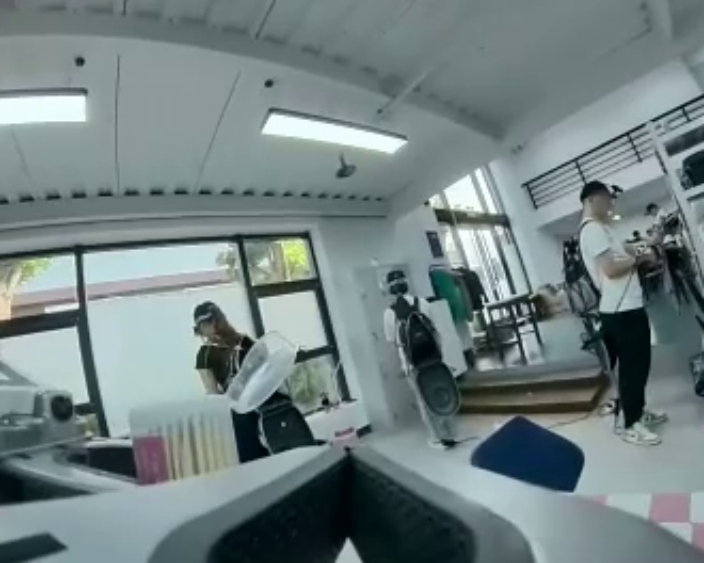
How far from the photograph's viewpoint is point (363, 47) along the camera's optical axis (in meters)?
1.869

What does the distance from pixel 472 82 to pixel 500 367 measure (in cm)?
313.5

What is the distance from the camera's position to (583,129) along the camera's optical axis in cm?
599.2

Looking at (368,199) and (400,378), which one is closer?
(400,378)

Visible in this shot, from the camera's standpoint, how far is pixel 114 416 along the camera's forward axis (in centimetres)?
242.6

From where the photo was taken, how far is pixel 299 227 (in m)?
3.963

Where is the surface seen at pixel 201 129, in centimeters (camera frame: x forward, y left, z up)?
(220.7, 114.5, 117.1)

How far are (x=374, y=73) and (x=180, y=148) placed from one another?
162.3cm

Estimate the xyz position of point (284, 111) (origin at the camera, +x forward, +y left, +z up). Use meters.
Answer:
(1.849, 0.415, 1.053)

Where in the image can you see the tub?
(184, 448)

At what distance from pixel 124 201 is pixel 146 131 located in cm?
97.8

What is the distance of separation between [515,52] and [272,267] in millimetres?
3253

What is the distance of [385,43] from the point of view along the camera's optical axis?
1.869 m

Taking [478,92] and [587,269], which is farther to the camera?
[478,92]

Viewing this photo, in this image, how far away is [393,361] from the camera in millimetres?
3459

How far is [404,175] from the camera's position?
3.967 metres

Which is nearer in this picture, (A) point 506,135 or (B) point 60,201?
(B) point 60,201

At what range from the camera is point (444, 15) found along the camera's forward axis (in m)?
1.701
